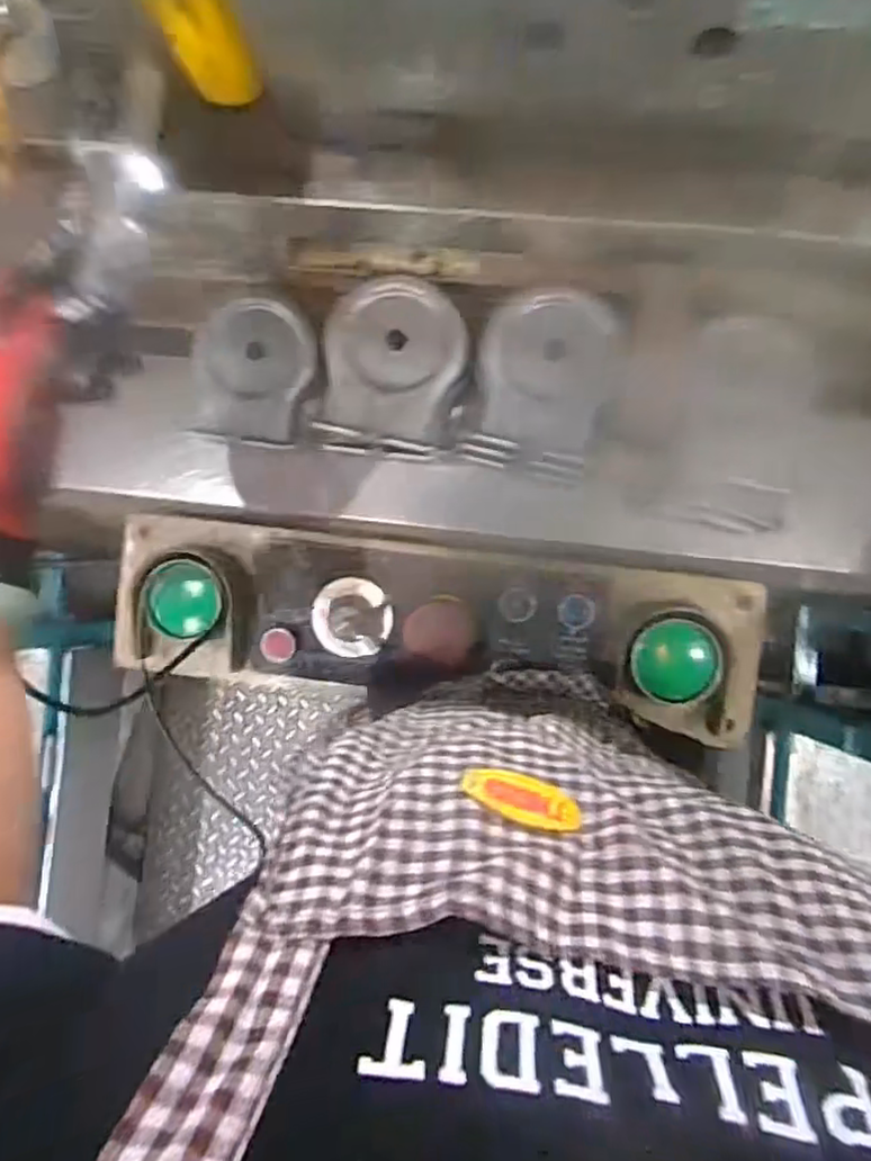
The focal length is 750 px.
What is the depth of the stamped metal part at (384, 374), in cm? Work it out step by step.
Endpoints: (393, 275), (393, 447)
Physical size ~ 12.9 cm
Size in the image = 447 - 275 = 172 px
Depth = focal length * physical size / size in the image = 750 * 12.9 / 172 = 56.2 cm
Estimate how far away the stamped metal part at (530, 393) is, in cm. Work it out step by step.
Endpoints: (560, 287), (528, 468)
Physical size ~ 13.5 cm
Size in the image = sqrt((560 - 528)**2 + (468 - 287)**2) = 184 px
Depth = focal length * physical size / size in the image = 750 * 13.5 / 184 = 55.0 cm
